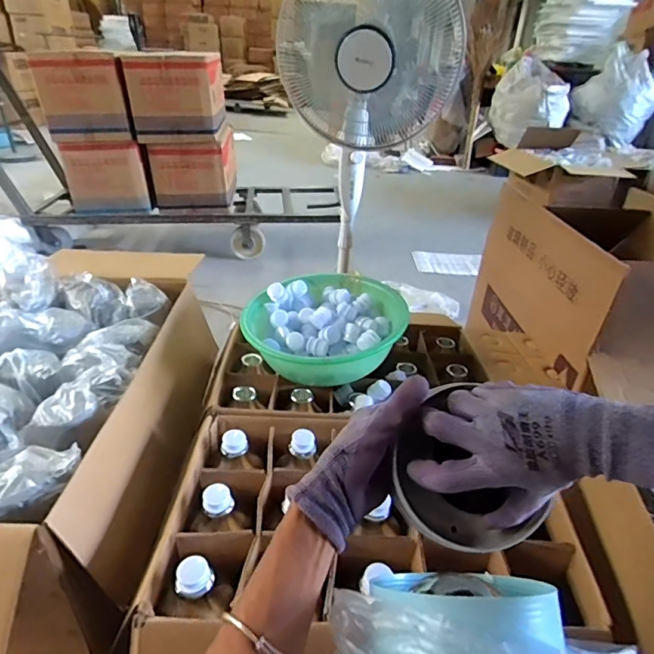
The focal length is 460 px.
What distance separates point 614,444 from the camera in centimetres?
29.8

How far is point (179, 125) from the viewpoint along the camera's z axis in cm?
172.7

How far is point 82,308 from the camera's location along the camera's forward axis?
1013mm

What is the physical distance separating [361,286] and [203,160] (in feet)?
3.801

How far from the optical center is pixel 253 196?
2355 millimetres

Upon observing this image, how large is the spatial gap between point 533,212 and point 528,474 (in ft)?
2.985

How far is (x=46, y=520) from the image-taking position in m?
0.562

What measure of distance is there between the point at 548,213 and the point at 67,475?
1.017m

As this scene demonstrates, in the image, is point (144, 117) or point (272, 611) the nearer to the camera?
point (272, 611)

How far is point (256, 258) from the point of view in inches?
85.76

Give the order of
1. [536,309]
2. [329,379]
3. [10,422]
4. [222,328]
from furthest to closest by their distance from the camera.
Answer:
[222,328]
[536,309]
[329,379]
[10,422]

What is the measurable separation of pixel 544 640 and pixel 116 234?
218.6cm

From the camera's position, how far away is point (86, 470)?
646 millimetres

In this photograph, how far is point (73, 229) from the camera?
2.041 meters

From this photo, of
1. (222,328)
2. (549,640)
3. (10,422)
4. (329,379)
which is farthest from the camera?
(222,328)

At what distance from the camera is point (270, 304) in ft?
3.212

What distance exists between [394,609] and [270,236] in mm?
1985

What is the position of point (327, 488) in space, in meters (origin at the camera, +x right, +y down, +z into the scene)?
(0.000, 0.123, 0.350)

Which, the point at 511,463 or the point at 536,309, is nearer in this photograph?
the point at 511,463

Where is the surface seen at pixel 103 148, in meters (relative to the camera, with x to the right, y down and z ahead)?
(-0.838, -0.668, 1.730)

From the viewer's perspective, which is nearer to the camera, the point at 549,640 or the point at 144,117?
the point at 549,640

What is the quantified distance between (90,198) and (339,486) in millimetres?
1882

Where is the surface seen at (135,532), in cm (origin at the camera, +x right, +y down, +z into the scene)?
(-28.7, 30.8, 69.0)
